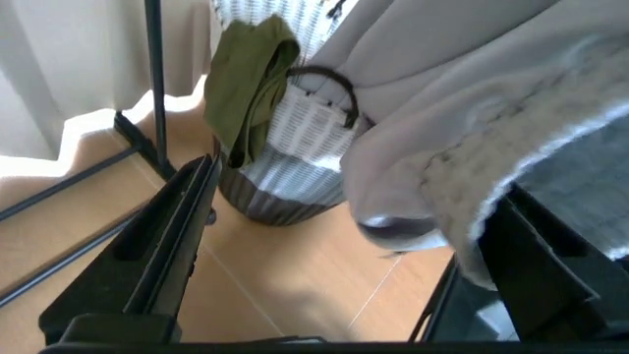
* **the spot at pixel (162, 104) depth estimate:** 0.673 metres.
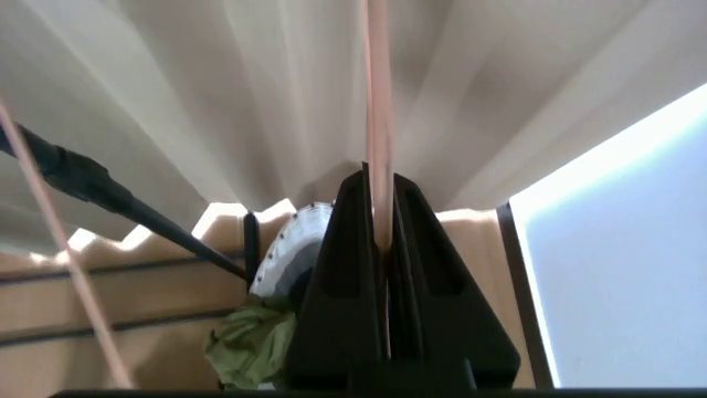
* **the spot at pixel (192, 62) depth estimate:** 0.464 metres.
